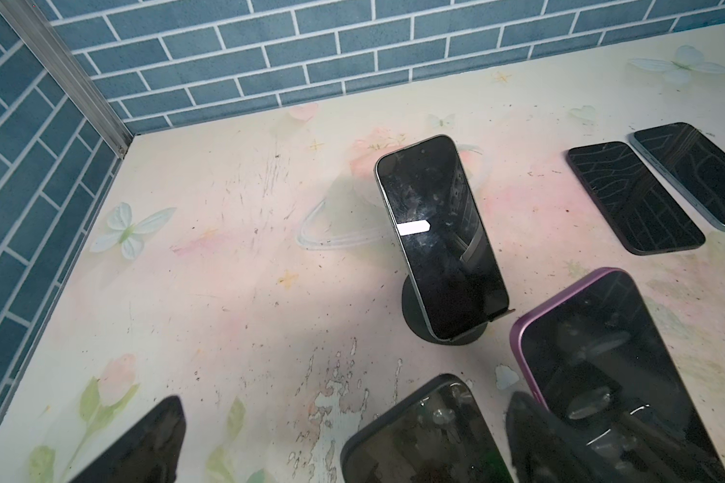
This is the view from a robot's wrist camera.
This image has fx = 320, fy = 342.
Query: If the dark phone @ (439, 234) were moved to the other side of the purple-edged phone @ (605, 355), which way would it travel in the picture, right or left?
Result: Right.
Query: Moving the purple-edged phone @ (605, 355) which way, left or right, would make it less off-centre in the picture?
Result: Left.
